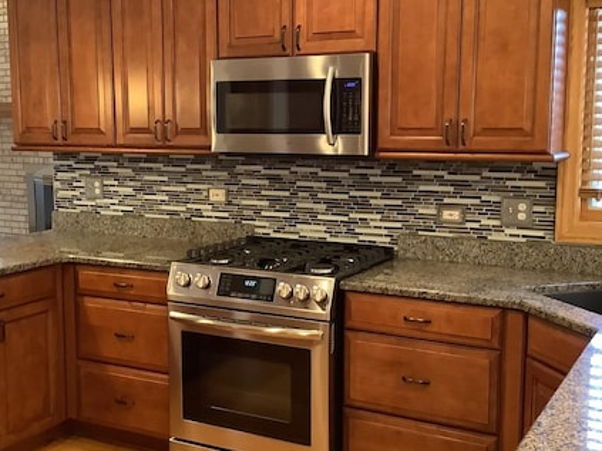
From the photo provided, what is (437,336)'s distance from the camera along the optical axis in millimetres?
2699

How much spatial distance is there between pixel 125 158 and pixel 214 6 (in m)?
1.04

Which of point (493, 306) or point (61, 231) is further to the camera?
point (61, 231)

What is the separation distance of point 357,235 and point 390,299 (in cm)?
67

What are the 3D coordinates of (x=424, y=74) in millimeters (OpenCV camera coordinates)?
(476, -582, 2886)

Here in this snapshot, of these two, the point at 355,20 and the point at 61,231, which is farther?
the point at 61,231

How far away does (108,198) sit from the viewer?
3961mm

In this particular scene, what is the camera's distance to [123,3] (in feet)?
11.3

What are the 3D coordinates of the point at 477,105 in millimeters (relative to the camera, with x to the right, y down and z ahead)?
(661, -449, 2817)

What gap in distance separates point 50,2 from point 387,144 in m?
1.86

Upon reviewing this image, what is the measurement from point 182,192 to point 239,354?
110 centimetres

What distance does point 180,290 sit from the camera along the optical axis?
3026 mm

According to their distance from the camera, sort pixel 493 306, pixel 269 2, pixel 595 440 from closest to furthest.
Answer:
1. pixel 595 440
2. pixel 493 306
3. pixel 269 2

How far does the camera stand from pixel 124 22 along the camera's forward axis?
136 inches

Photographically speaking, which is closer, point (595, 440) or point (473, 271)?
point (595, 440)

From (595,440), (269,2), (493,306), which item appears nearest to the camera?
(595,440)

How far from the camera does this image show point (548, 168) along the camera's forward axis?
9.85 ft

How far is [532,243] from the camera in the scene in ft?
9.99

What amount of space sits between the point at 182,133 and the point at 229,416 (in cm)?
128

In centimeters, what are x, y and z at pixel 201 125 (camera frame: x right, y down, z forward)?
(-45, -45, 335)

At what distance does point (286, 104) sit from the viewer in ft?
10.1

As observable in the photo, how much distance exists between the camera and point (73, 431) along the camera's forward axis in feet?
11.8

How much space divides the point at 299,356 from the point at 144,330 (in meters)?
0.80
